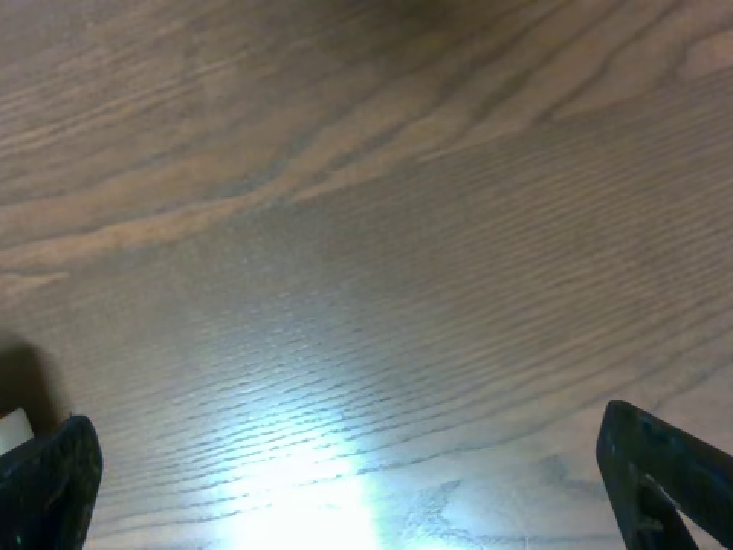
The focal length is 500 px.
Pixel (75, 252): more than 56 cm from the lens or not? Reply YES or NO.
NO.

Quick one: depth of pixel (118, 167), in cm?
27.8 cm.

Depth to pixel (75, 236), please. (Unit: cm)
28.1 cm.

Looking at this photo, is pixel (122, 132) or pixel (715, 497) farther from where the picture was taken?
Pixel (122, 132).

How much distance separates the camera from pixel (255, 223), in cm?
27.9 cm.

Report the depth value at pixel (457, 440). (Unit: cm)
28.6 cm.

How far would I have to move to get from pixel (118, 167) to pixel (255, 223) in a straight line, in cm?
8.7 cm.

